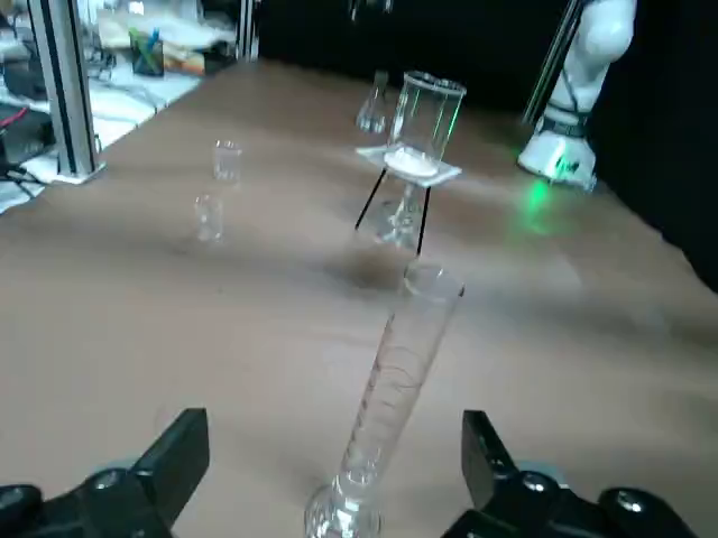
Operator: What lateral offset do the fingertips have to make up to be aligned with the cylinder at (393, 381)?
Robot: For the fingers to line up with the cylinder at (393, 381), the hand should shift 25 mm right.
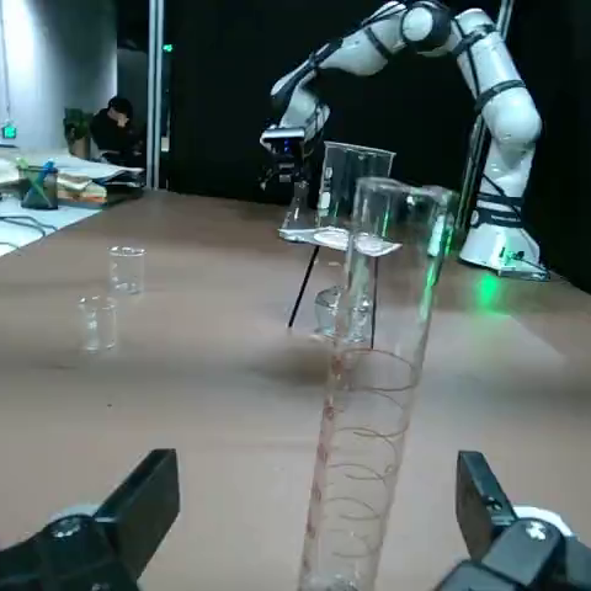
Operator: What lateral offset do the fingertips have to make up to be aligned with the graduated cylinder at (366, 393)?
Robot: For the fingers to line up with the graduated cylinder at (366, 393), the hand should shift 15 mm right.
